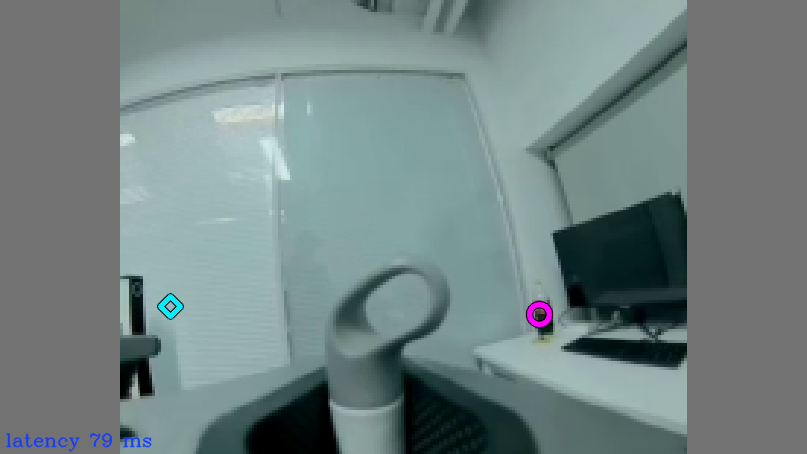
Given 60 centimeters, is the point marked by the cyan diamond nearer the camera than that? no
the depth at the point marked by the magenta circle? 106.3 centimeters
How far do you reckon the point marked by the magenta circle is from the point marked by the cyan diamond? 170.1 centimeters
